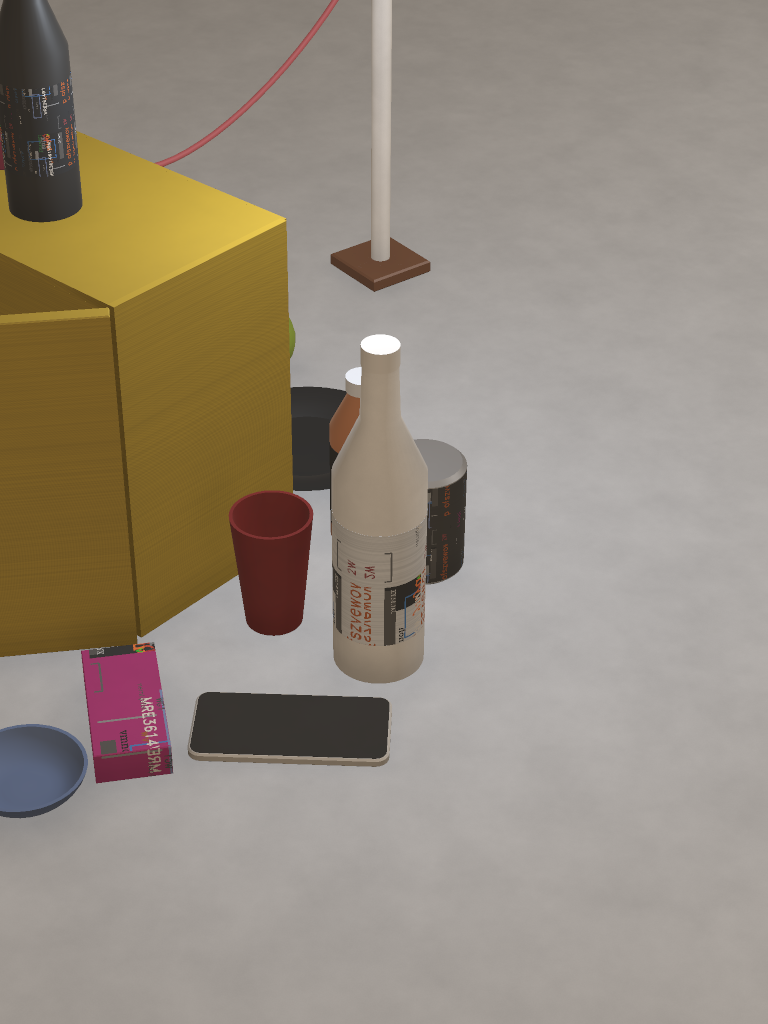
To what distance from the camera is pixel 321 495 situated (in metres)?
1.843

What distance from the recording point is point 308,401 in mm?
1957

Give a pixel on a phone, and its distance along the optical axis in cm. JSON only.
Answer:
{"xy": [291, 729], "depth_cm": 156.5}

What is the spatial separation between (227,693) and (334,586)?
12.3cm

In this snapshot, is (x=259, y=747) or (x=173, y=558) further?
(x=173, y=558)

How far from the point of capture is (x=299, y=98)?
2.580m

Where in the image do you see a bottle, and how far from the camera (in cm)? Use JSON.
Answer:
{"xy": [379, 530], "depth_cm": 153.3}

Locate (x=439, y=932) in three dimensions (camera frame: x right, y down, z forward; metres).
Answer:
(0.039, 0.299, 1.403)

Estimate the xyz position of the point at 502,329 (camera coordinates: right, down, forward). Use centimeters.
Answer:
(12.6, -19.4, 209.6)

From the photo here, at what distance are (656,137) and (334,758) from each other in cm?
122.2

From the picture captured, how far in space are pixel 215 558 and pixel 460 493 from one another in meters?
0.219

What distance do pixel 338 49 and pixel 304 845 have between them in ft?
5.006

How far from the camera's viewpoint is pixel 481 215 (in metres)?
2.311

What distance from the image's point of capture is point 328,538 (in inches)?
70.38

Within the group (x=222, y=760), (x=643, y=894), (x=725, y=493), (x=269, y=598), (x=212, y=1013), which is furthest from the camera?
(x=725, y=493)

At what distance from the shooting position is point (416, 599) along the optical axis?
159.1cm

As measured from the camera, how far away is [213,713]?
158.0 centimetres

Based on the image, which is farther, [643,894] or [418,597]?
[418,597]

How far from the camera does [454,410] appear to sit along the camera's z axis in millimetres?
1965
